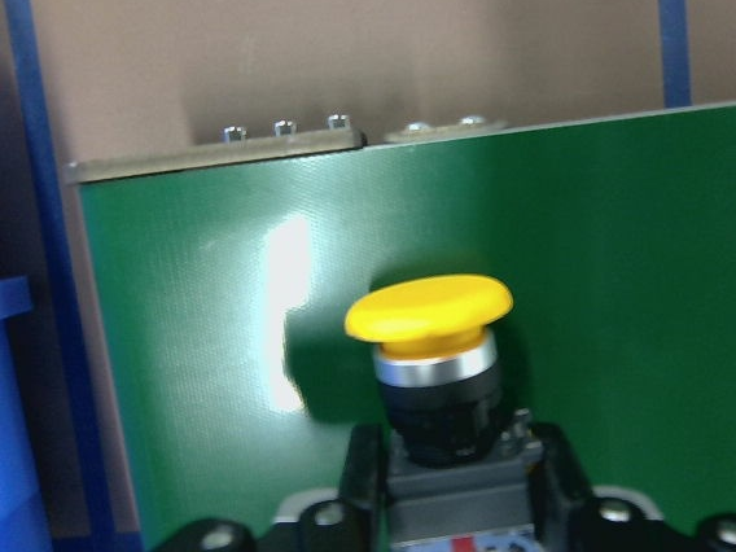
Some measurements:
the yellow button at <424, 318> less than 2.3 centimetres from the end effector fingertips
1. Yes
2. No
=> 2.
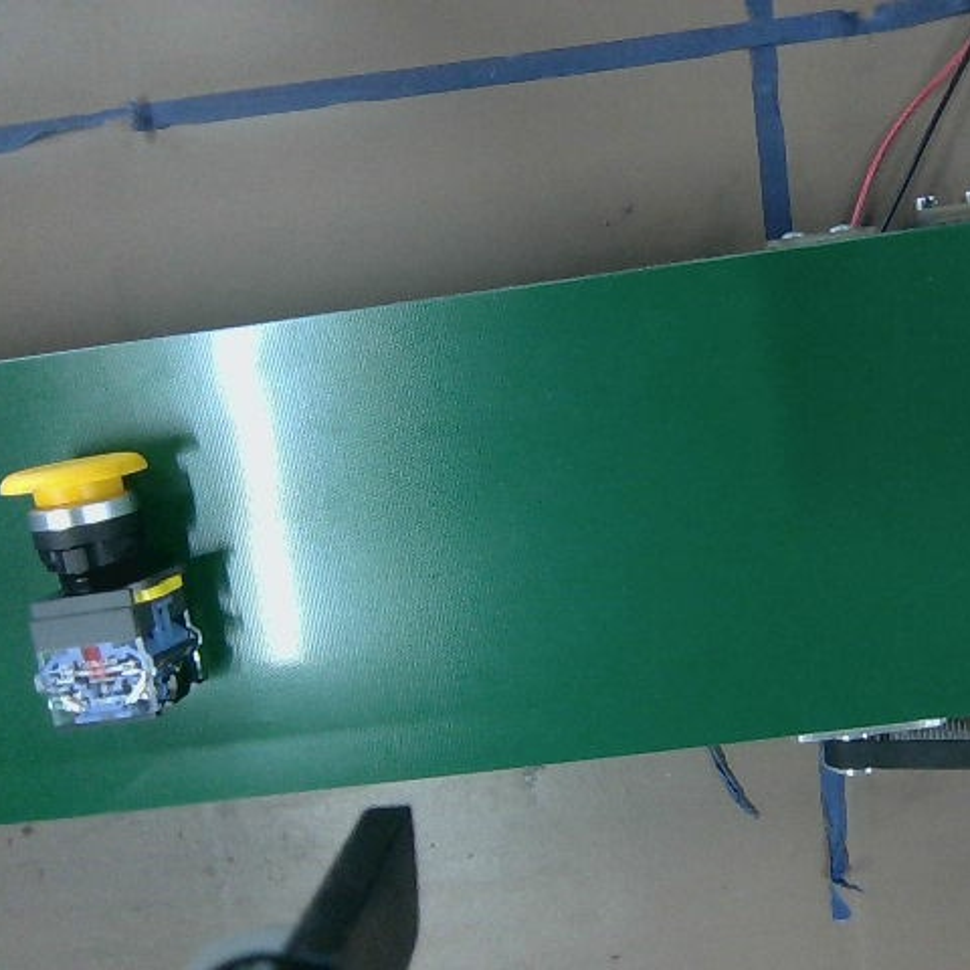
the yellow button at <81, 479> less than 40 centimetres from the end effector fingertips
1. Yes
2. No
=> 1.
